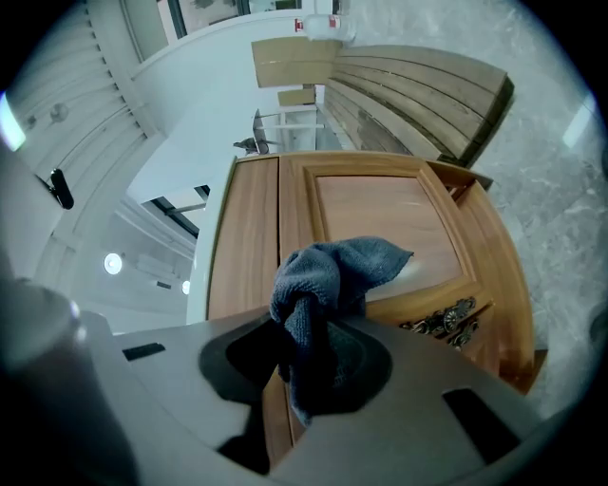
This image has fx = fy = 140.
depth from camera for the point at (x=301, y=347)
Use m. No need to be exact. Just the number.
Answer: 0.08
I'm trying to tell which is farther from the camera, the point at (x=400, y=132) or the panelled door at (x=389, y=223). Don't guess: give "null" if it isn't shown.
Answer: point at (x=400, y=132)
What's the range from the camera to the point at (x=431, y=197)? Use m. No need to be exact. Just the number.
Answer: 0.18
